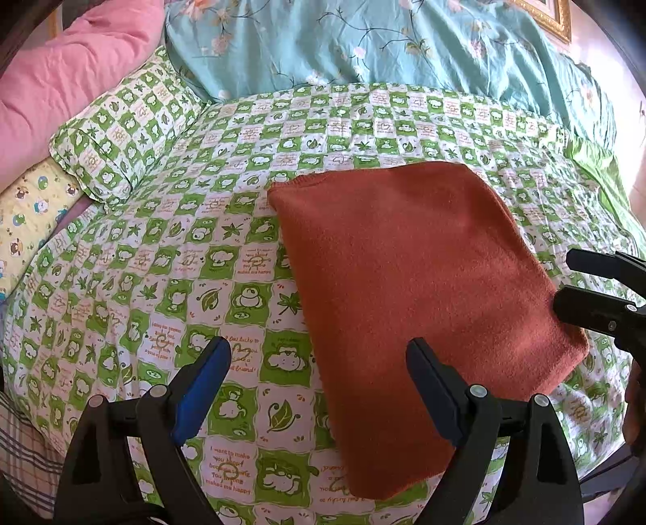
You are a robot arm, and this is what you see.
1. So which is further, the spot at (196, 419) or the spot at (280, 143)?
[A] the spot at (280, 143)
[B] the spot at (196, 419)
[A] the spot at (280, 143)
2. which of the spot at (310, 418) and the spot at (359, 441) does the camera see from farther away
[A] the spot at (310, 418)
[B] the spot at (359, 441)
[A] the spot at (310, 418)
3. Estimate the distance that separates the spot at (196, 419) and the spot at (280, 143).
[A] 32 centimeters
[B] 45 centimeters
[B] 45 centimeters
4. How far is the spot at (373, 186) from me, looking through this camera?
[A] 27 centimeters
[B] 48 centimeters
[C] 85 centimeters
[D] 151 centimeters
[A] 27 centimeters
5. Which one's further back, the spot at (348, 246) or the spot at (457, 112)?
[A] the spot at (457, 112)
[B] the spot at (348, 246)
[A] the spot at (457, 112)
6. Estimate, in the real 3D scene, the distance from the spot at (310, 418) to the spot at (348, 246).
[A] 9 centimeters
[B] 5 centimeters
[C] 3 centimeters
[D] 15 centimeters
[D] 15 centimeters
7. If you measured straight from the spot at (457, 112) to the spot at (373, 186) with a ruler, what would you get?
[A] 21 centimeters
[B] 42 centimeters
[B] 42 centimeters
